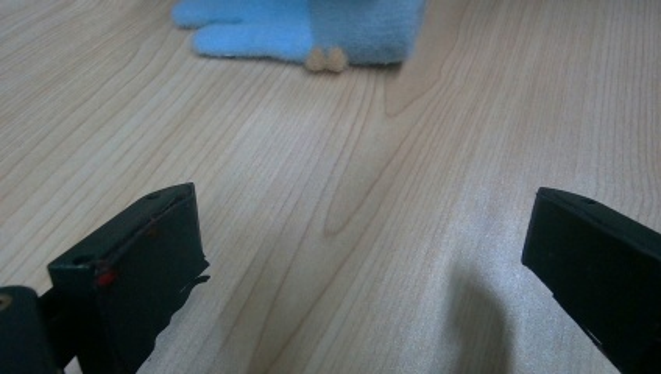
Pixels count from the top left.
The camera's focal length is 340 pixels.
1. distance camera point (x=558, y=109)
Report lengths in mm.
141 mm.
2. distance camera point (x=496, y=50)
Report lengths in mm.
161 mm.
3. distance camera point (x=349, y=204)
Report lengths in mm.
120 mm.
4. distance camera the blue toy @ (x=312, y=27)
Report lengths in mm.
147 mm.
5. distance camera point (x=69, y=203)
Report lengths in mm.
124 mm.
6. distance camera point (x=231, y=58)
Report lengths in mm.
162 mm.
